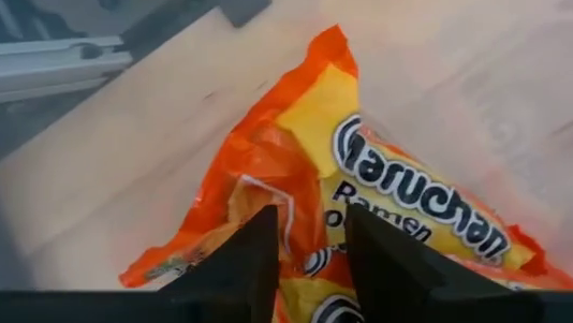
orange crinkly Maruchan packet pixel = (393, 194)
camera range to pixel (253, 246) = 3 inches
